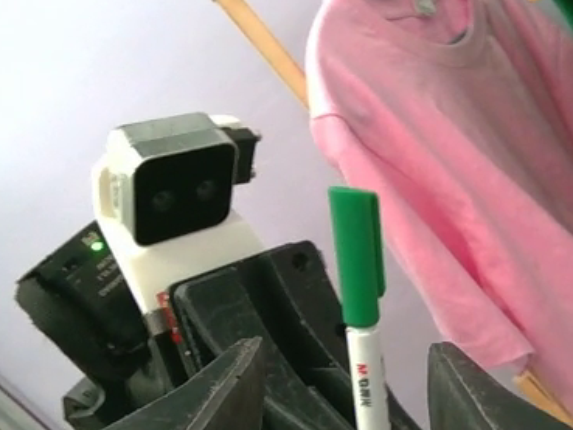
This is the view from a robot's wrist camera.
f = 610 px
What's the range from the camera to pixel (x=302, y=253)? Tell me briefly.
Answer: That's 23.9 cm.
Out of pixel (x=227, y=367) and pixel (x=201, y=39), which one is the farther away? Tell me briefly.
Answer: I think pixel (x=201, y=39).
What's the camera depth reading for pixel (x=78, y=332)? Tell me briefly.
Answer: Looks like 29.0 cm.
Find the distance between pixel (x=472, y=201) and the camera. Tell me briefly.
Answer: 42.5 cm.
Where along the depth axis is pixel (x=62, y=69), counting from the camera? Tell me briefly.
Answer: Close to 64.4 cm.
